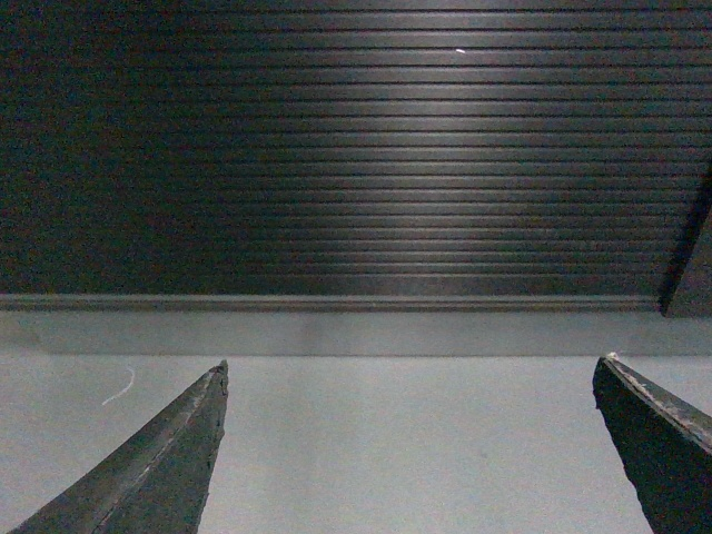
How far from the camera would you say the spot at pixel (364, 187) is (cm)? 70.9 centimeters
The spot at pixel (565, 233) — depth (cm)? 73.7 centimeters
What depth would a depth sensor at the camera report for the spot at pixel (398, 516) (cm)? 65.0 centimeters
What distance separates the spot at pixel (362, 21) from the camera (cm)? 60.0 centimeters
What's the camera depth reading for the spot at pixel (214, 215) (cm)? 73.2 centimeters
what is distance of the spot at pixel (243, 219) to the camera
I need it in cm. 72.3 centimeters
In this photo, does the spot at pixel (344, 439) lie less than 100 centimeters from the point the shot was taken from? yes
